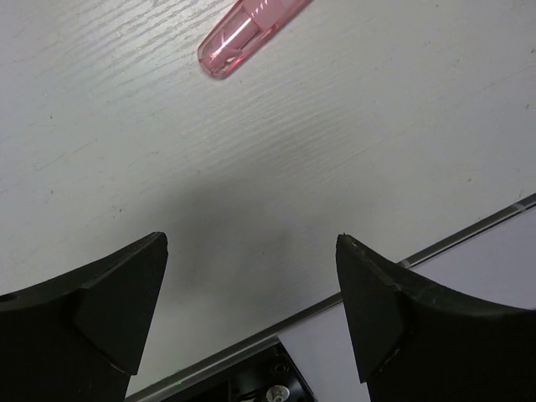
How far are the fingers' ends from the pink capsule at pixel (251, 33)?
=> 0.115 m
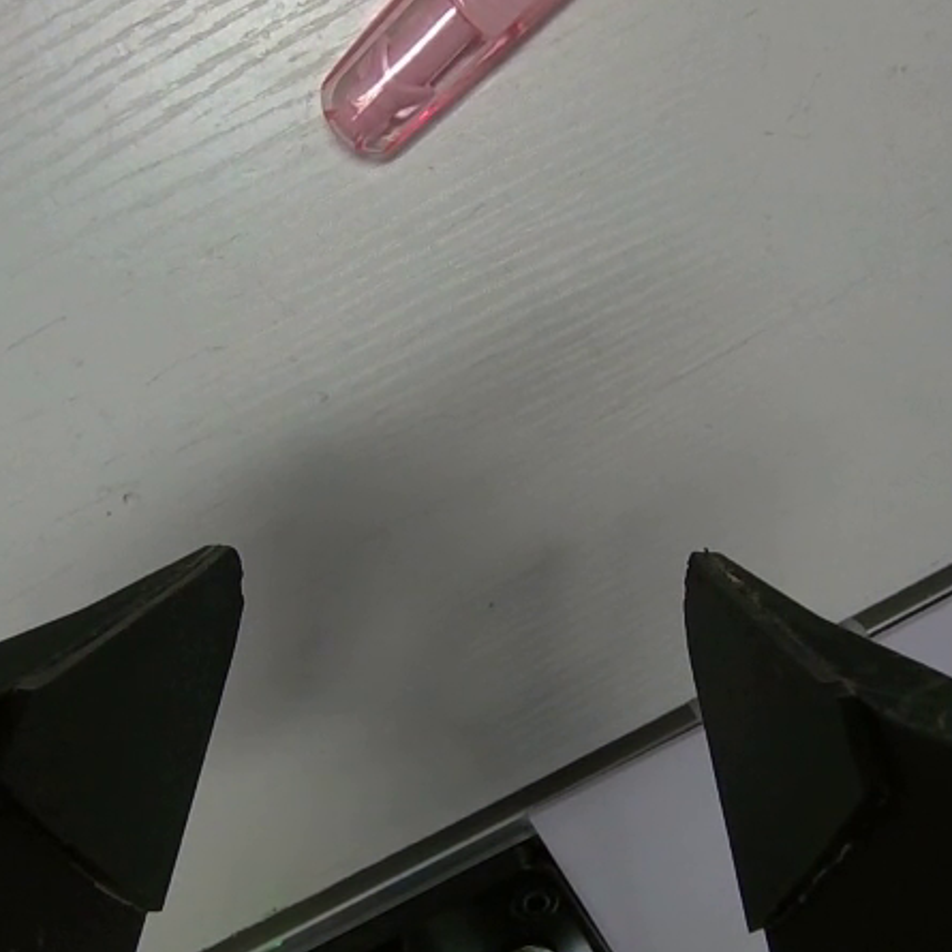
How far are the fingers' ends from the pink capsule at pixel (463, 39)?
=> 0.115 m
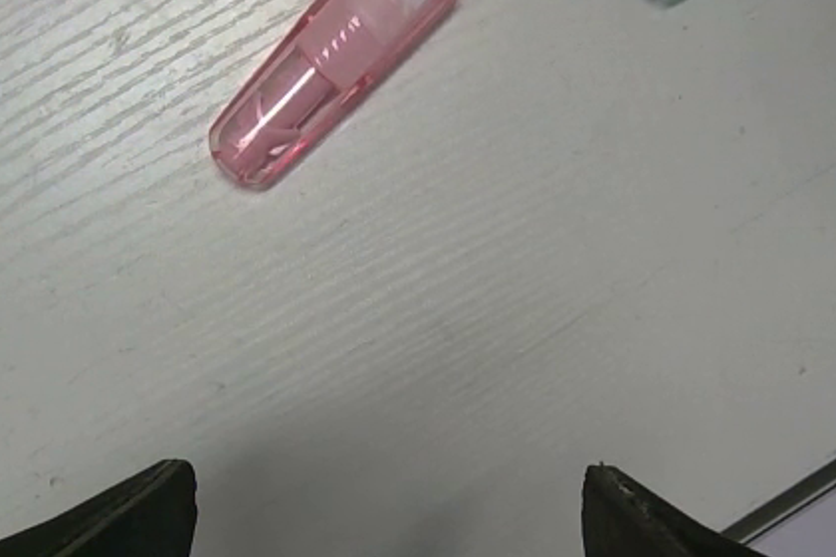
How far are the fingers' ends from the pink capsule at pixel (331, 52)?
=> 0.123 m
